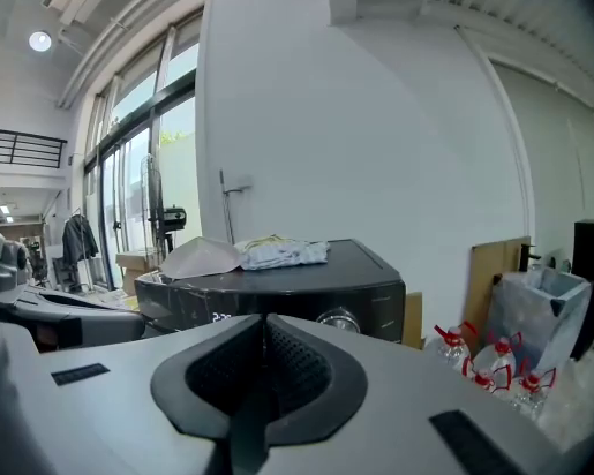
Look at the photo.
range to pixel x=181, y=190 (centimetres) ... 134
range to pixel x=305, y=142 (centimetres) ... 91
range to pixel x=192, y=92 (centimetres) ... 123
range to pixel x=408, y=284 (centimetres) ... 93
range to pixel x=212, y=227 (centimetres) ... 104
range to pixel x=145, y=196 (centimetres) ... 141
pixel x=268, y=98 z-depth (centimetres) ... 89
